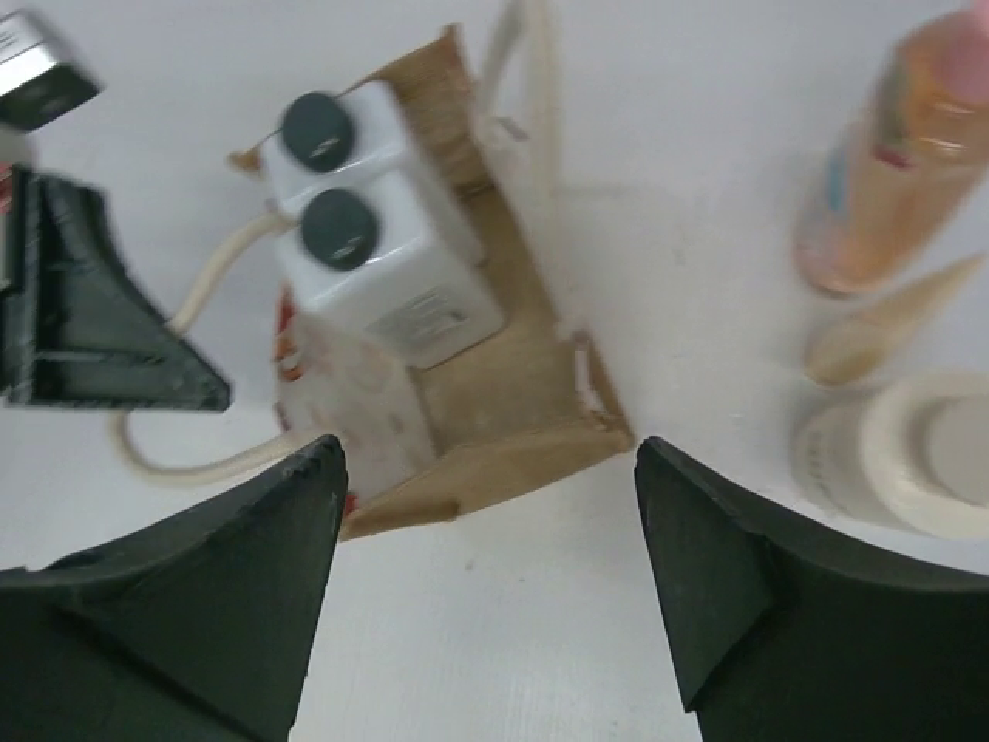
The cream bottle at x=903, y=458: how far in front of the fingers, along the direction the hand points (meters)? Roughly 0.045 meters ahead of the tips.
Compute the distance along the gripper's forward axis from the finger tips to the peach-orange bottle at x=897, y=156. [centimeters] It's 13.9 centimeters.
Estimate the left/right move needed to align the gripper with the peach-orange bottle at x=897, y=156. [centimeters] Looks like 16.2 centimeters right.
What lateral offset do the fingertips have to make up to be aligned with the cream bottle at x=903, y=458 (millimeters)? 164 millimeters right, approximately.
